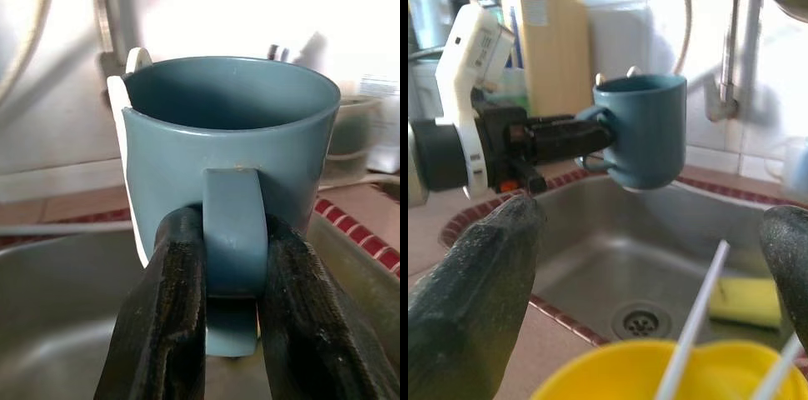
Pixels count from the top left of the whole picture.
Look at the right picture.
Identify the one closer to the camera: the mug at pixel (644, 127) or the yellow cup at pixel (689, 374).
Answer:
the yellow cup
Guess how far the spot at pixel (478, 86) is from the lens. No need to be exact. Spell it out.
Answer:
twenty-two centimetres
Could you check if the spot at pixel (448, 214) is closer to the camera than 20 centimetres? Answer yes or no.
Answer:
no
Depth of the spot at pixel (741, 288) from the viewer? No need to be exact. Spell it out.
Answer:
forty-seven centimetres
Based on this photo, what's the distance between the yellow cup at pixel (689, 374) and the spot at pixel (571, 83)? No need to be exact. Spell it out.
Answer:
fifty-six centimetres
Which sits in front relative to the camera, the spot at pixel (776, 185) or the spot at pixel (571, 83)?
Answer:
the spot at pixel (776, 185)
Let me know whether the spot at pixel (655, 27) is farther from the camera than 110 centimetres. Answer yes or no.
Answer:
no
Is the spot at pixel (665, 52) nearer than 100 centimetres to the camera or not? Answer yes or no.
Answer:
yes
